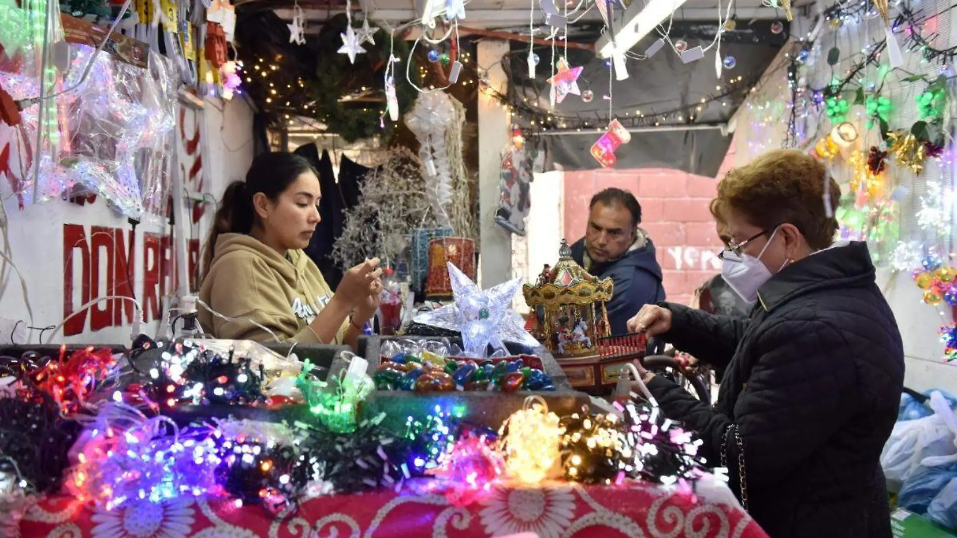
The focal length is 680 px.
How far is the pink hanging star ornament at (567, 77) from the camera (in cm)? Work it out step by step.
Edges: (561, 57), (561, 102)
Physical size ≈ 19.8 cm
Size in pixels = 102 - 57 = 45 px
Depth = focal length * physical size / size in pixels = 680 * 19.8 / 45 = 299.2 cm
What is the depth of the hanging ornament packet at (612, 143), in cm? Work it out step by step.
Edges: (623, 126), (597, 161)
Physical size ≈ 22.9 cm
Size in pixels = sqrt((623 - 597)^2 + (161 - 126)^2) = 44 px
Depth = focal length * physical size / size in pixels = 680 * 22.9 / 44 = 353.9 cm
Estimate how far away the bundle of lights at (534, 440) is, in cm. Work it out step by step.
Edges: (529, 395), (529, 485)
Physical size ≈ 14.9 cm
Size in pixels = 485 - 395 = 90 px
Depth = focal length * physical size / size in pixels = 680 * 14.9 / 90 = 112.6 cm
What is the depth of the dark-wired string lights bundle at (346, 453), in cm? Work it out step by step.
Edges: (306, 457), (402, 446)
Physical size ≈ 15.4 cm
Size in pixels = sqrt((402 - 306)^2 + (457 - 446)^2) = 97 px
Depth = focal length * physical size / size in pixels = 680 * 15.4 / 97 = 108.0 cm
